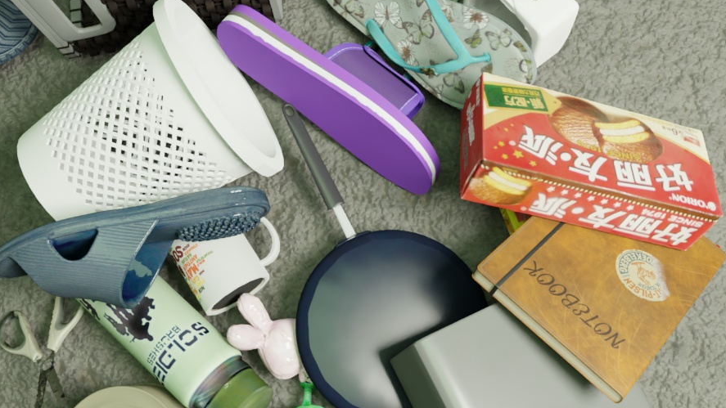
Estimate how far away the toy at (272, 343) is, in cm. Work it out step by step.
Edges: (226, 331), (309, 380)
Real size ≈ 9.7 cm
Size in the image = √((309 - 226)² + (380 - 331)²) = 96 px
Focal length ≈ 750 px
Depth = focal length · real size / size in the image = 750 · 9.7 / 96 = 75.8 cm
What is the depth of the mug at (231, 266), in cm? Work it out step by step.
Edges: (187, 284), (276, 231)
Real size ≈ 10.7 cm
Size in the image = √((276 - 187)² + (284 - 231)²) = 104 px
Depth = focal length · real size / size in the image = 750 · 10.7 / 104 = 77.2 cm
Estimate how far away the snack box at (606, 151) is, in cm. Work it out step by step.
Edges: (459, 137), (719, 198)
Real size ≈ 25.3 cm
Size in the image = √((719 - 459)² + (198 - 137)²) = 267 px
Depth = focal length · real size / size in the image = 750 · 25.3 / 267 = 71.1 cm
